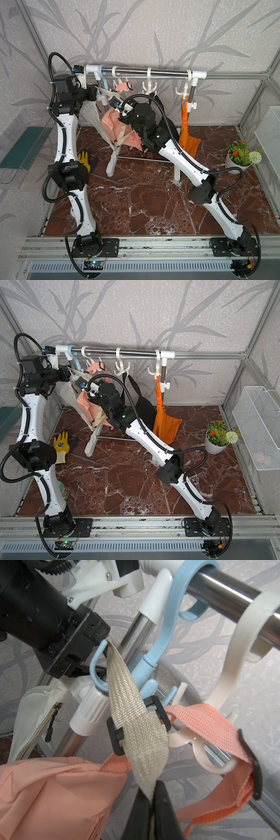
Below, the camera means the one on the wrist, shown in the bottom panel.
For the fingers to point straight at the blue hook near column 166, row 642, how much horizontal and vertical travel is needed? Use millimetres. Answer in a sentence.
The end effector points straight at the blue hook near column 166, row 642 after shifting 11mm to the right and 59mm up.

Determine the axial distance between the fingertips and the blue hook near column 166, row 642. Use millimetres. Answer in a sentence.
The fingertips would draw level with the blue hook near column 166, row 642 after a forward move of 75mm.

